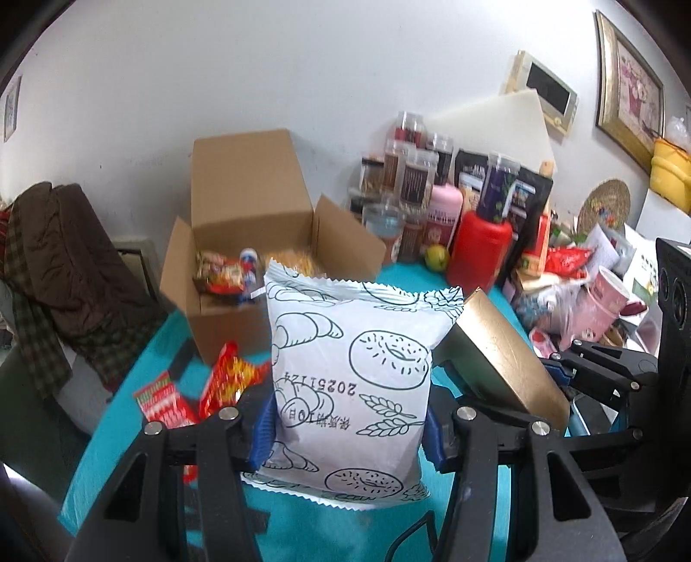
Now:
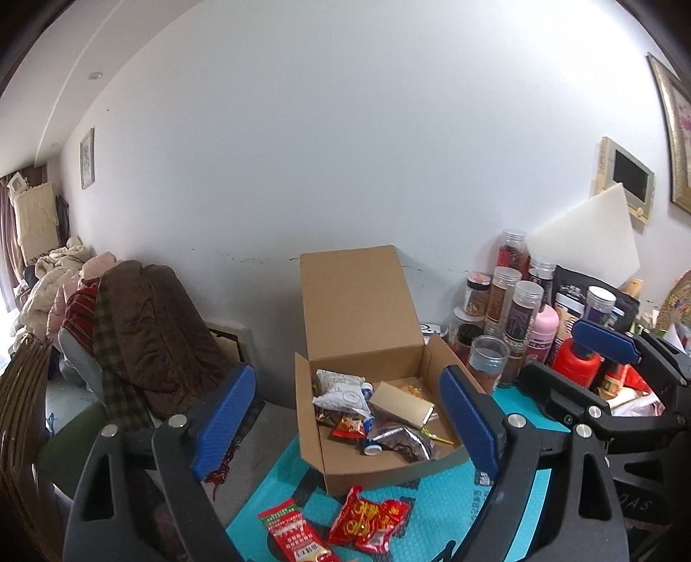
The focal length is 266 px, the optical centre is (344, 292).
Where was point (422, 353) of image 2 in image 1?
[311, 221]
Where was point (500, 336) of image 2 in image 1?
[396, 203]
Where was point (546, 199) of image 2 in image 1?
[450, 91]
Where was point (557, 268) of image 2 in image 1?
[460, 152]
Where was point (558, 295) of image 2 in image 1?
[461, 175]
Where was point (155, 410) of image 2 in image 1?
[61, 331]
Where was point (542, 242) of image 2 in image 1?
[442, 125]
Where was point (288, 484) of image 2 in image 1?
[165, 357]
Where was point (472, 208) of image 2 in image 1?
[368, 93]
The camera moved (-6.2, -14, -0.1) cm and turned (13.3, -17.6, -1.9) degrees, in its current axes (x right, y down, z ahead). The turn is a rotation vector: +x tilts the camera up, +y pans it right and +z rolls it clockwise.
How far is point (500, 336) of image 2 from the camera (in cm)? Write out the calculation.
In image 1: (396, 203)
Lens distortion: too large to triangulate
Depth ≈ 47.0 cm
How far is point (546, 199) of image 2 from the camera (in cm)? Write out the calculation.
In image 1: (450, 91)
Lens distortion: too large to triangulate
Depth ≈ 44.6 cm
